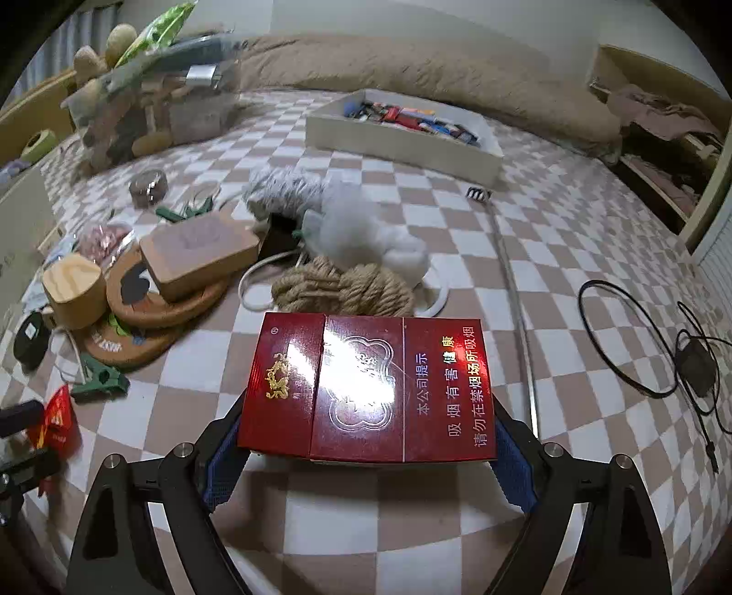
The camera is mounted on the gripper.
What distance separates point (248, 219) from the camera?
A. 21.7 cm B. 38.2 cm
A.
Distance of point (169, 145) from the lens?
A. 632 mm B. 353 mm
B.
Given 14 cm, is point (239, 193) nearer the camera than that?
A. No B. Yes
A.
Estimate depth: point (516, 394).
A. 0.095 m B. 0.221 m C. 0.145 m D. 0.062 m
C.
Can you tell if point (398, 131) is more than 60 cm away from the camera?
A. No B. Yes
A.
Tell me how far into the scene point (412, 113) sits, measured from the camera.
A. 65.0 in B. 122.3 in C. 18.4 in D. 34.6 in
C.
